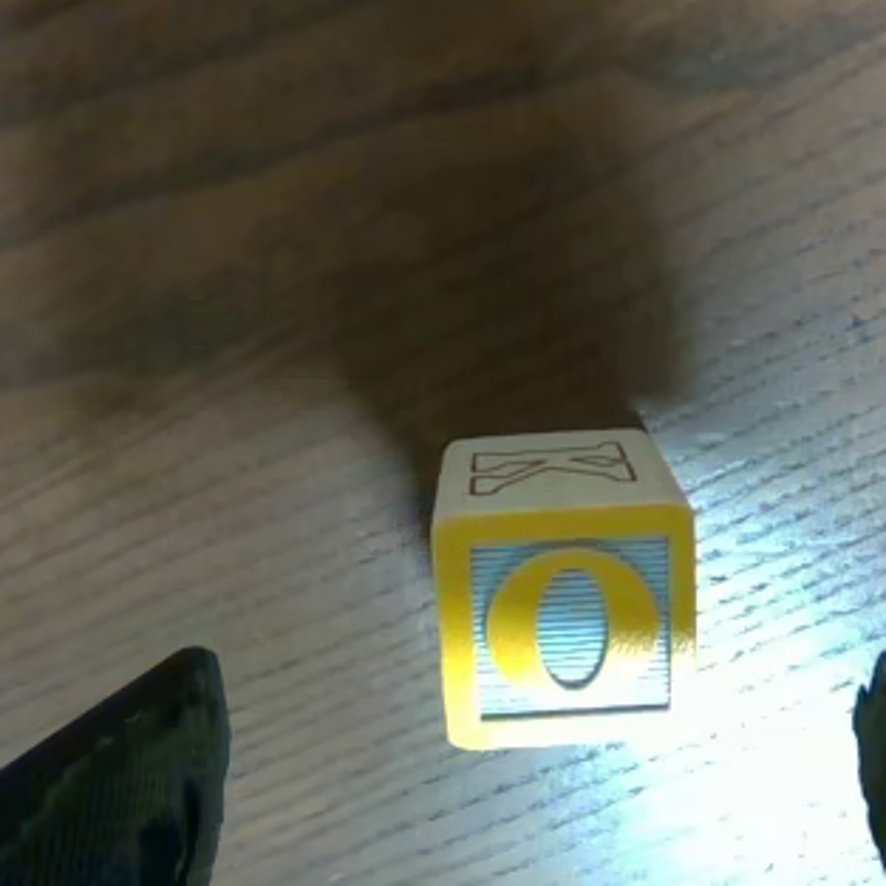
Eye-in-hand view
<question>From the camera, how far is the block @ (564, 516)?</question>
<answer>10cm.</answer>
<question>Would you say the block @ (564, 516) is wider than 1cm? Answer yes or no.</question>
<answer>Yes.</answer>
